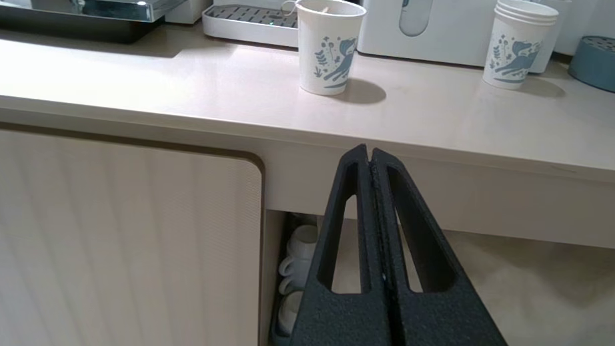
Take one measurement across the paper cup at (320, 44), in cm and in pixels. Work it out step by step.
Actual size ≈ 6.2 cm
Edges: (297, 39), (354, 53)
Apparent size = √((354 - 297)² + (53 - 39)²) = 59 px
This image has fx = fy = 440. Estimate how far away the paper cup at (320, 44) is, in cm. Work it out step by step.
Depth = focal length · actual size / apparent size = 440 · 6.2 / 59 = 46.2 cm
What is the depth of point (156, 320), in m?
0.567
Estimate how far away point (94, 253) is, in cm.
50.3
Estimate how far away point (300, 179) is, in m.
0.449
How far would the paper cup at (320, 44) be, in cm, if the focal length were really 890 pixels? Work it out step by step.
Depth = focal length · actual size / apparent size = 890 · 6.2 / 59 = 93.5 cm
